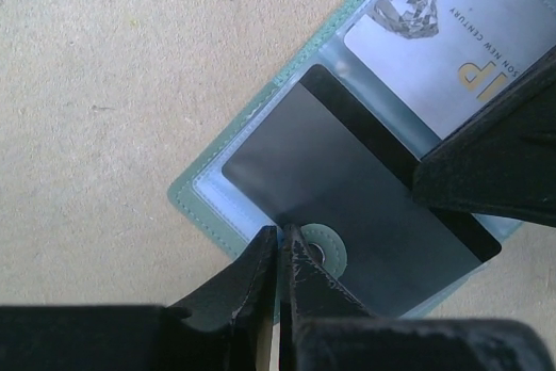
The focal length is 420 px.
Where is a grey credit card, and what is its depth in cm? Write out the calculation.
Position in the image: (320, 162)
Endpoints: (268, 116), (450, 283)
Apparent span = √((450 - 268)² + (283 - 116)²) = 247 px
Actual span ≈ 9.5 cm
Distance = focal length · actual span / apparent span = 420 · 9.5 / 247 = 16.2 cm
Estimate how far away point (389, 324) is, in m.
0.032
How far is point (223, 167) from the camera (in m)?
0.152
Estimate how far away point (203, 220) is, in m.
0.157
